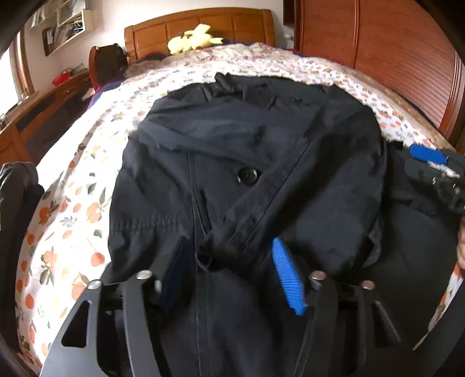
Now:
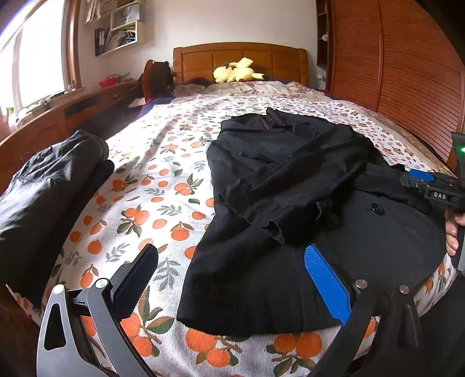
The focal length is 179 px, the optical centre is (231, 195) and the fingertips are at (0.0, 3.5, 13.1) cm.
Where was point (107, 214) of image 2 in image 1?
[32, 260]
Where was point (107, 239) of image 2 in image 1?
[35, 292]
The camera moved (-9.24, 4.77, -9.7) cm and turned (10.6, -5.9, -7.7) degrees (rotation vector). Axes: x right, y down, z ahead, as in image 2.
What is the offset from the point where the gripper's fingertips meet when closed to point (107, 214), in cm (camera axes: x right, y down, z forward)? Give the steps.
Match in image 1: (32, 260)
Lens distortion: too large to triangulate
Depth ~ 22.6 cm
Right of the camera ~ -19.0 cm
Down from the camera ~ 3.0 cm
Offset = (right, down, depth) - fingertips = (-19.0, 3.0, 22.6) - (0.0, 3.5, 13.1) = (-19.0, -0.5, 9.5) cm
Between the fingers? no
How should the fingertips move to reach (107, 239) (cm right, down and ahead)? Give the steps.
Match in image 1: (35, 292)
Lens distortion: too large to triangulate
Depth ~ 18.9 cm
Right of the camera ~ -16.3 cm
Down from the camera ~ 5.8 cm
Offset = (right, down, depth) - fingertips = (-16.3, 5.8, 18.9) - (0.0, 3.5, 13.1) = (-16.3, 2.3, 5.8) cm
Between the fingers? no
